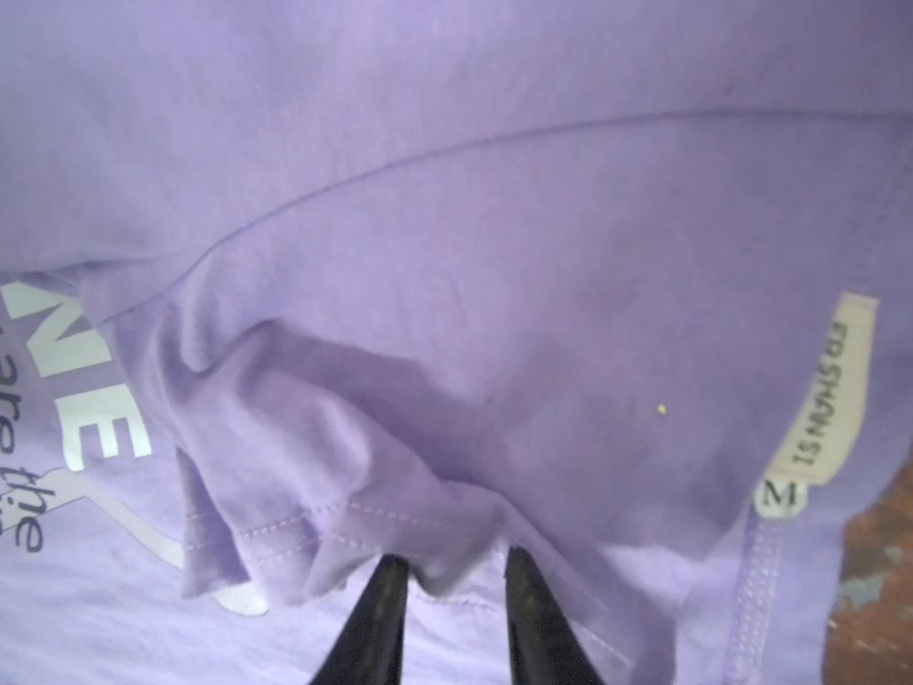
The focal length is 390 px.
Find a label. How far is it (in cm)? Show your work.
Position in the image: (821, 438)
Endpoints: (812, 384), (864, 407)
Apparent span = √((864 − 812)² + (407 − 384)²) = 57 px
True span ≈ 1.2 cm
Depth = focal length × true span ÷ apparent span = 390 × 1.2 ÷ 57 = 8.2 cm
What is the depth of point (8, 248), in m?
0.10
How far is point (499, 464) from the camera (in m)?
0.10
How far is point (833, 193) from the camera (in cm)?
7.3
